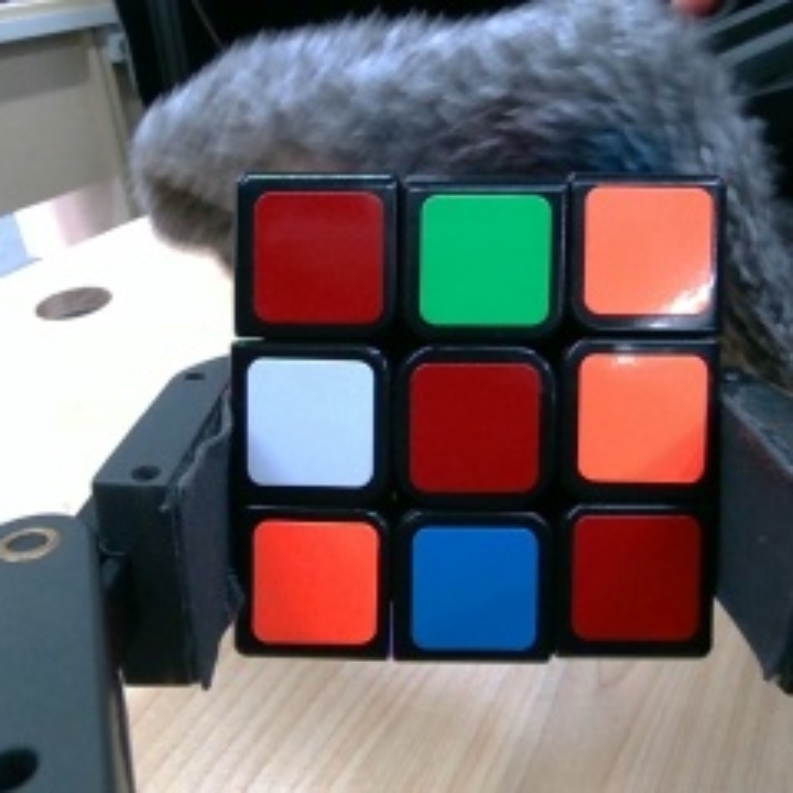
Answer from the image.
### how wide would u say the colour-tiled puzzle cube is
Measure in cm.
roughly 6.0cm

### depth from camera for the grey woolly cloth
Measure in cm.
roughly 11.7cm

### Could you estimate how far the colour-tiled puzzle cube is from the camera (cm)?
roughly 9.0cm

